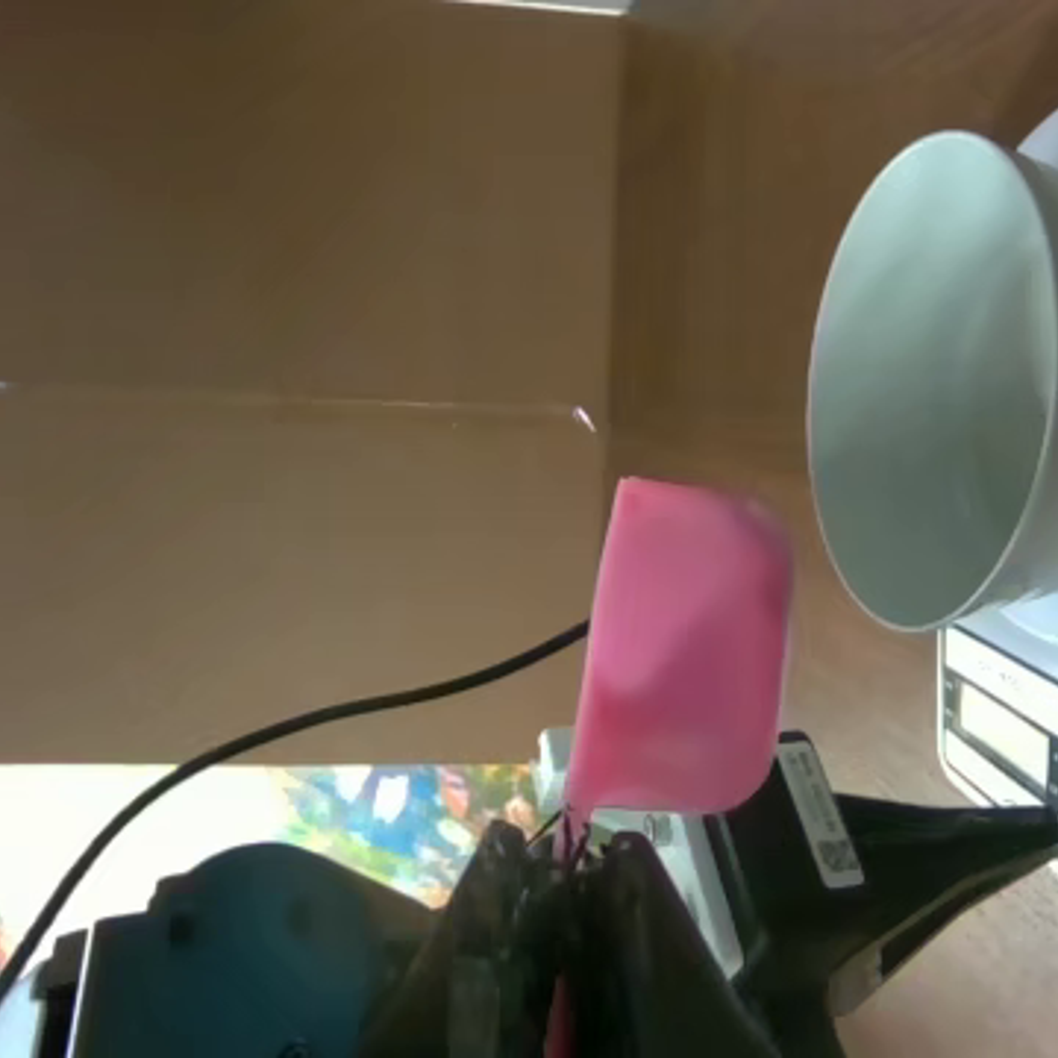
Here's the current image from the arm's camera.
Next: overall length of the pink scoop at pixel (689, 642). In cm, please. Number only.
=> 3.6
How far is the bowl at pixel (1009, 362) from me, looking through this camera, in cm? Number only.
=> 26.6
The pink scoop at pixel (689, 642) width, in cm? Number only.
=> 2.2
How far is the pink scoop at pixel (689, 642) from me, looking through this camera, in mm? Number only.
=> 106
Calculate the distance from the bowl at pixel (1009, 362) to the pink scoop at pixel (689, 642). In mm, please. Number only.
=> 202
